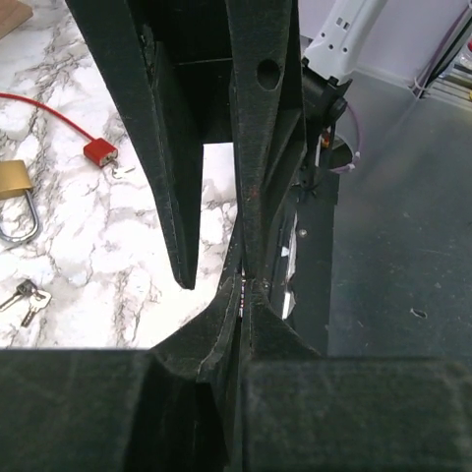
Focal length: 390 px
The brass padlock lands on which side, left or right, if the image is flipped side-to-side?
right

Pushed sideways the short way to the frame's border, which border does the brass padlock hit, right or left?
left

